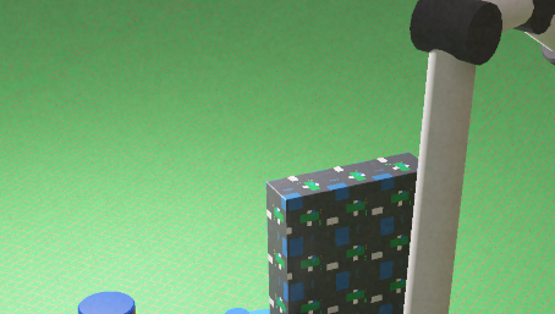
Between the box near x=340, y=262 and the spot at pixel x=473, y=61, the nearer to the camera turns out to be the spot at pixel x=473, y=61.
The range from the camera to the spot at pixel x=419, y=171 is 3.6 feet.
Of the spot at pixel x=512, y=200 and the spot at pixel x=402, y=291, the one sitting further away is the spot at pixel x=512, y=200.
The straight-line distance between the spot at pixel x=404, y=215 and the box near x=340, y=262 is 0.3 feet.
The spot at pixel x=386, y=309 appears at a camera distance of 5.2 feet.
